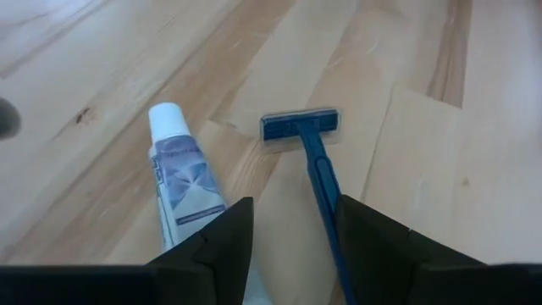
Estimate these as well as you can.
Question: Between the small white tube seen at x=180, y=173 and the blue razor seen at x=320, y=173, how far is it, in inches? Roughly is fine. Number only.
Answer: 2

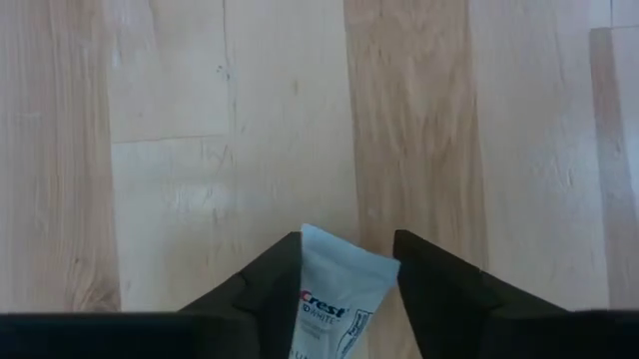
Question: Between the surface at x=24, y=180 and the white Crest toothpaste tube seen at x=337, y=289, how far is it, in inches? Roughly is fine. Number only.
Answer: 5

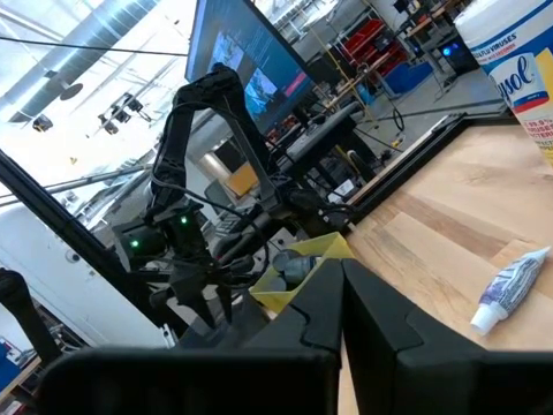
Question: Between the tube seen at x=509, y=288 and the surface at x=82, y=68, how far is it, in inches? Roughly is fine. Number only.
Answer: 164

